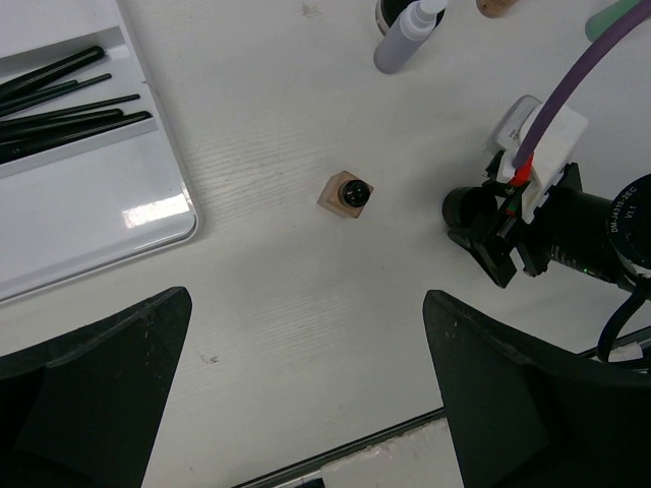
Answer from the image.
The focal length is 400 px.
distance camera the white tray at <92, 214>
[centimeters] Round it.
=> 36cm.
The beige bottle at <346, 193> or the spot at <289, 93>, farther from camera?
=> The spot at <289, 93>.
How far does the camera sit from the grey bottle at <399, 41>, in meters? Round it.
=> 0.34m.
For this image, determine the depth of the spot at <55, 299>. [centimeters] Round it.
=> 37cm.
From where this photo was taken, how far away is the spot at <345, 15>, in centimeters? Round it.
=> 39cm.
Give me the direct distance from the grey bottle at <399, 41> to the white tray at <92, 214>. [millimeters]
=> 315mm.
